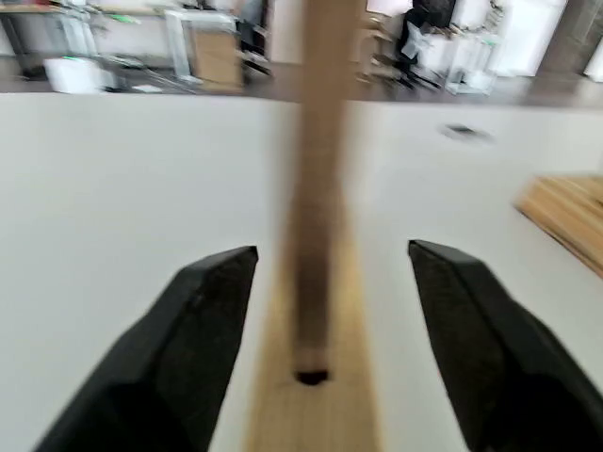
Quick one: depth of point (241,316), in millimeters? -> 83 millimeters
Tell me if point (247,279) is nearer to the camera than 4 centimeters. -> no
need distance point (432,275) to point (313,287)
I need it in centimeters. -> 3 centimeters
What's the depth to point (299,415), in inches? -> 4 inches
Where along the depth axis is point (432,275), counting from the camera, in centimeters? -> 8 centimeters
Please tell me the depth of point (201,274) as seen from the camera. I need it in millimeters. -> 67 millimeters
